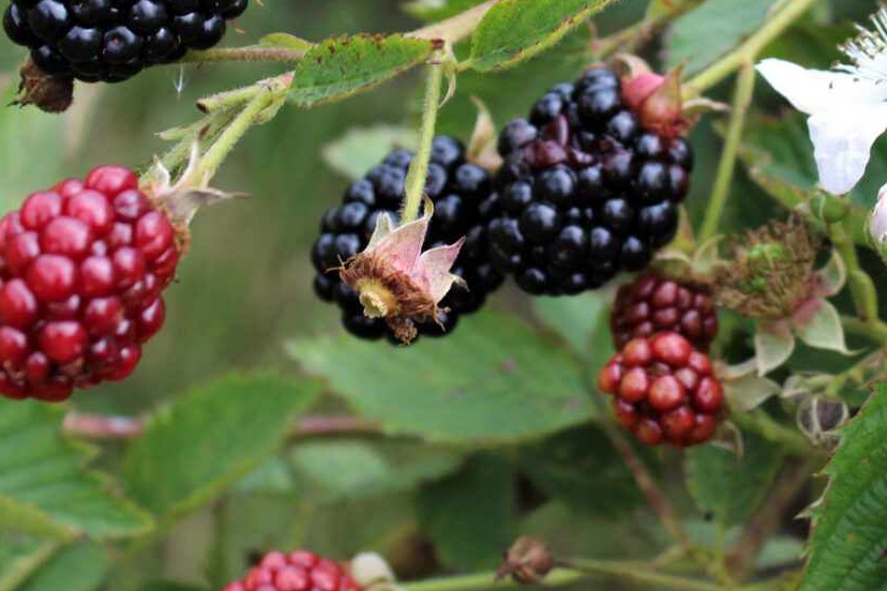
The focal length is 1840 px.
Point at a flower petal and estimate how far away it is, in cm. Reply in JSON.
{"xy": [854, 138], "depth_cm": 17.7}
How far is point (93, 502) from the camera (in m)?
0.227
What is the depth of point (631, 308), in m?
0.188
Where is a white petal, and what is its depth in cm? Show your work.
Pixel: (820, 87)
Edge pixels: (755, 69), (886, 99)
Size in pixels = √((886 − 755)² + (99 − 69)²) = 134 px
Real size ≈ 1.4 cm
Depth = focal length × real size ÷ size in pixels = 1840 × 1.4 ÷ 134 = 19.2 cm
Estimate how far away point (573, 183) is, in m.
0.180
